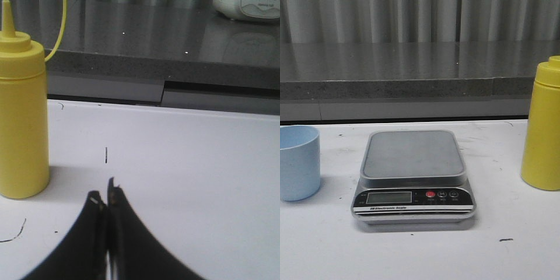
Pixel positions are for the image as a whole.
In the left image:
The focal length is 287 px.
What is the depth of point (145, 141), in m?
0.444
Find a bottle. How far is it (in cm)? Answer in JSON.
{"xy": [14, 119], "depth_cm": 26.7}
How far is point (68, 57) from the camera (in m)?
0.498
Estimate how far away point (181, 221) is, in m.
0.313
